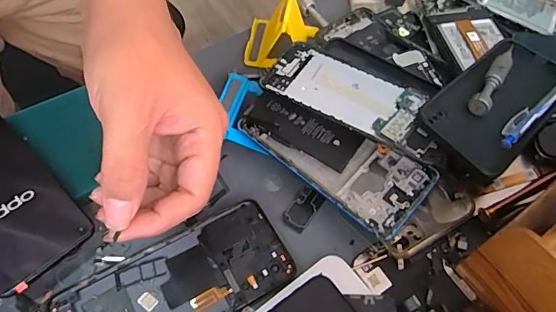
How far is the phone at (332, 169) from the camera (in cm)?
35.3
